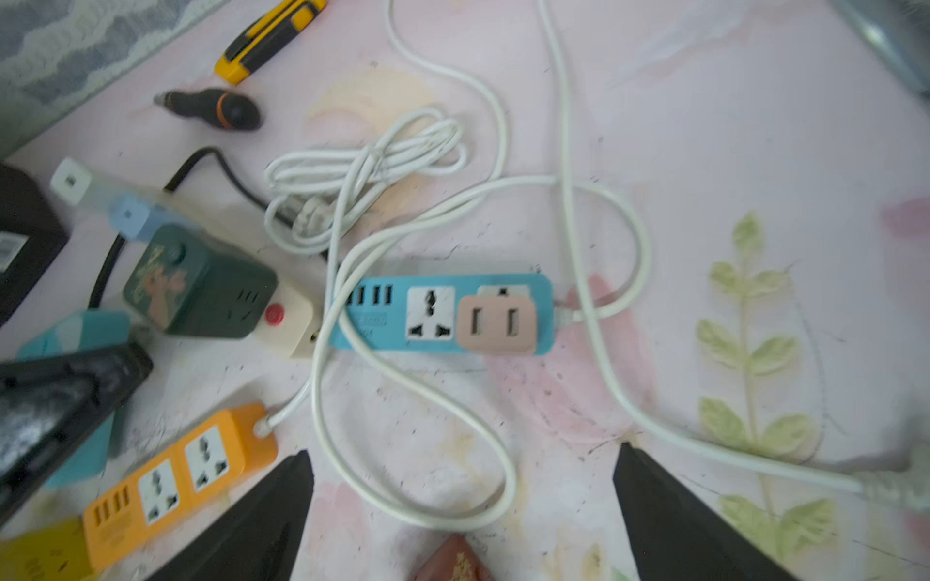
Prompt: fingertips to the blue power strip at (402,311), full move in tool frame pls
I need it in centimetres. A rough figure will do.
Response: 4 to the left; 3 down; 13 forward

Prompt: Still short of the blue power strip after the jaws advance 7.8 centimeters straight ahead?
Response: Yes.

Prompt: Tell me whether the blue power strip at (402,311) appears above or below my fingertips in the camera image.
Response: Above.

